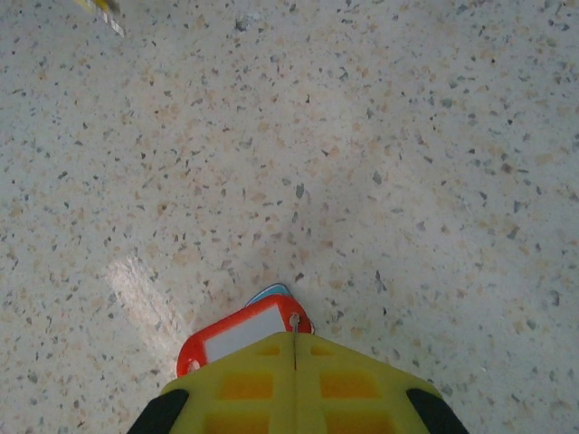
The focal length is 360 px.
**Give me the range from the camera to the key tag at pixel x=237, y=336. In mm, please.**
~115 millimetres

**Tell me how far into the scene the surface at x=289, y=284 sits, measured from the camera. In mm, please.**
~118 millimetres

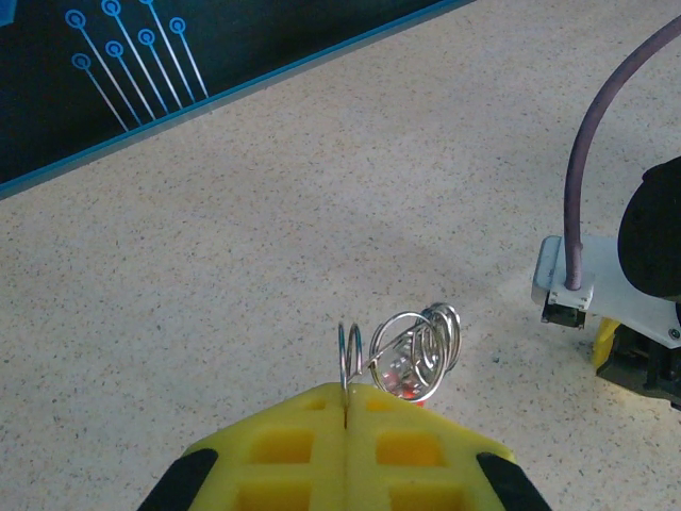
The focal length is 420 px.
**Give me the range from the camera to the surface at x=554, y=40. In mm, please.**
~536 millimetres

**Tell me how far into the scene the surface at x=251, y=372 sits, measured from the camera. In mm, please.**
~344 millimetres

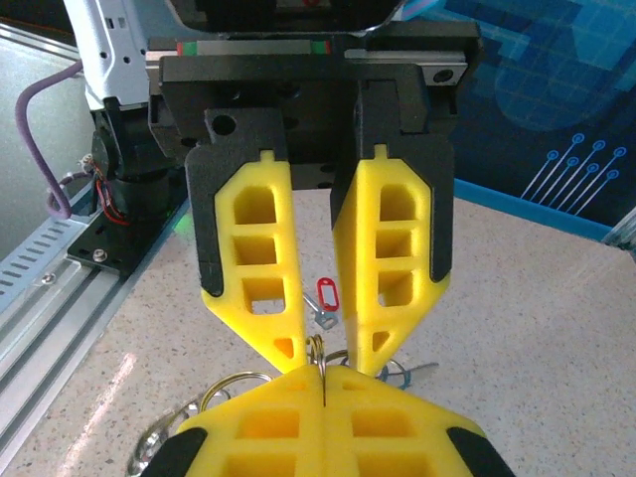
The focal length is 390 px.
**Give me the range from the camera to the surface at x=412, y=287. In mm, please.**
~107 millimetres

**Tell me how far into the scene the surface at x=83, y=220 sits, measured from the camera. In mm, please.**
~448 millimetres

